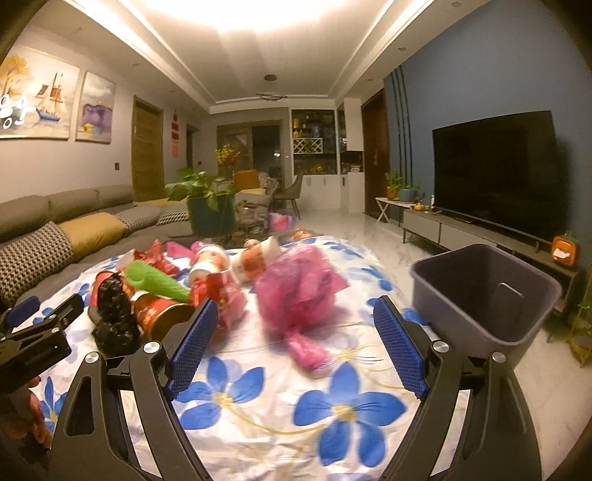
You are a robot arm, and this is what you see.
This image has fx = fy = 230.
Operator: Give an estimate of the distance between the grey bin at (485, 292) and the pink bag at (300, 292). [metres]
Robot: The distance is about 0.410 m.
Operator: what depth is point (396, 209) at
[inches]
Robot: Depth: 122.4 in.
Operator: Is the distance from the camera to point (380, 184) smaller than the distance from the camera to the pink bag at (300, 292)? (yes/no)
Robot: No.
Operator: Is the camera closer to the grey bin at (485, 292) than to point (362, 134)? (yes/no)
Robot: Yes.
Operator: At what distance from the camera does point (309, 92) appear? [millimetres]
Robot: Point (309, 92) sits about 4249 mm away.
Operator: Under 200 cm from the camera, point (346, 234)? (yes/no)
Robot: No.
